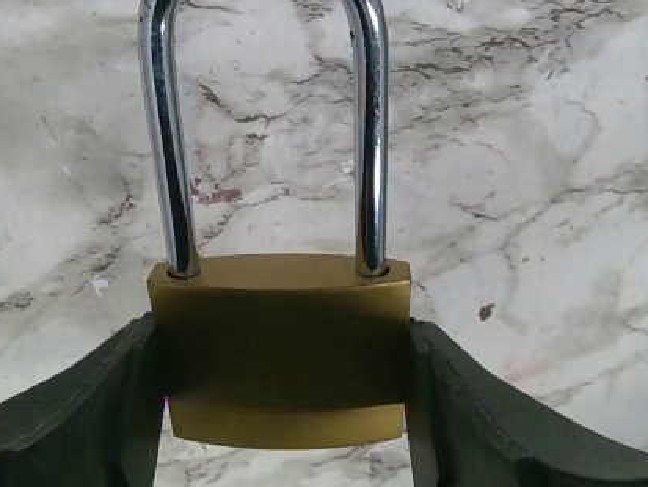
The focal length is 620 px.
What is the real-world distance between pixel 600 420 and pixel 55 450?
0.350m

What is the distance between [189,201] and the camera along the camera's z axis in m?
0.134

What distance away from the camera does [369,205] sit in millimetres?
130

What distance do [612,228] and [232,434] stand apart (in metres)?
0.219

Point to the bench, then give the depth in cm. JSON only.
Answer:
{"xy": [592, 107], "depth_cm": 25.3}

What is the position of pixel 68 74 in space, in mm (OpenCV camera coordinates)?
(-78, -51, 187)

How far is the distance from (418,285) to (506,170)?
6.0 centimetres

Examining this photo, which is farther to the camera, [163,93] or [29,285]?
[29,285]

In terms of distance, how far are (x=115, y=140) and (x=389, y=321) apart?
117 mm

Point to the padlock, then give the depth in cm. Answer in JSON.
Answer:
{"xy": [278, 351], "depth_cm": 13.4}

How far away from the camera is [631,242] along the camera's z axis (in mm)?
297

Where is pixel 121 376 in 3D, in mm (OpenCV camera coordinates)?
(-36, 24, 108)

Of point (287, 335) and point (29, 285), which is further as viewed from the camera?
point (29, 285)

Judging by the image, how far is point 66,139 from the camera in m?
0.195

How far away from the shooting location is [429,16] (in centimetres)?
21.4

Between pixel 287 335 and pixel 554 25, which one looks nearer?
pixel 287 335

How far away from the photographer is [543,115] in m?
0.248

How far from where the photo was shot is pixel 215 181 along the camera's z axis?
0.217m

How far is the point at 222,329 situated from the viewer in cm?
13.4
